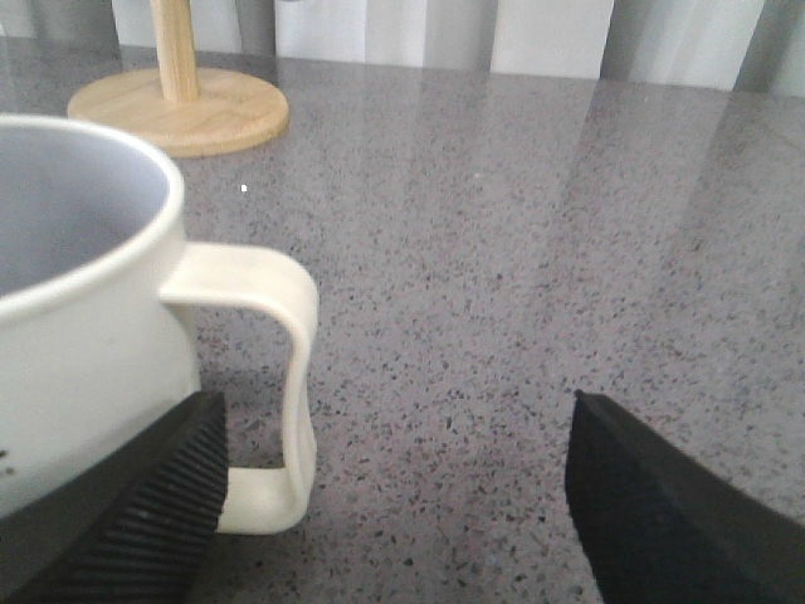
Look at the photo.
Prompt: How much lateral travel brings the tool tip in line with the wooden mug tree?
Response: left 130mm

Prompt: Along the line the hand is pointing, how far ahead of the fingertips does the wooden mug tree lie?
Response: 296mm

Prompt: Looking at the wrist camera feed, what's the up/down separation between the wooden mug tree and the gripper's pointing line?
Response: up 37mm

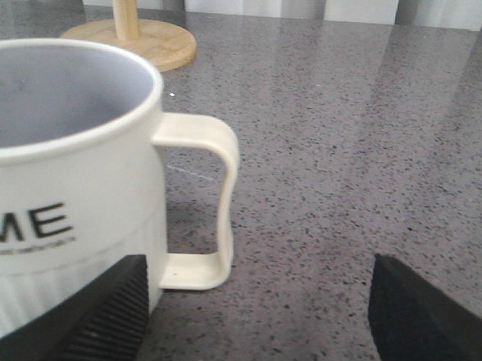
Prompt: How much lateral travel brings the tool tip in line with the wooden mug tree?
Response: left 98mm

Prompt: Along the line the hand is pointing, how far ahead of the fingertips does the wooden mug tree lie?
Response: 329mm

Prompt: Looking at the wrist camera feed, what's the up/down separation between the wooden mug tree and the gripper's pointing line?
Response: up 62mm

